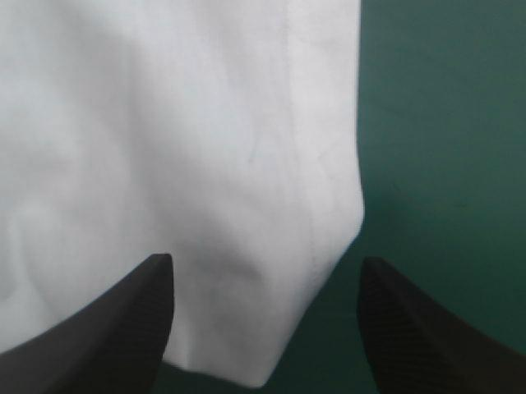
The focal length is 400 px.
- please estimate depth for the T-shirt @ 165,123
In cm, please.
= 14.0
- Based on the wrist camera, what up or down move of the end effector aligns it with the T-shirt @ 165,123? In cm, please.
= up by 4.1
